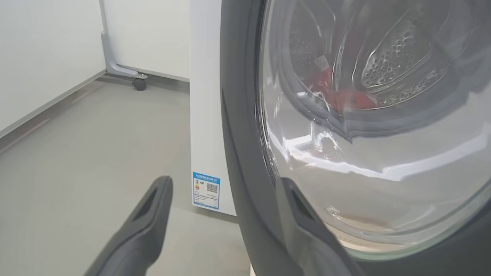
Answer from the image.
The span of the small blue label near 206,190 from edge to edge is 0.061 meters.
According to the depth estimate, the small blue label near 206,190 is 0.584 meters from the camera.
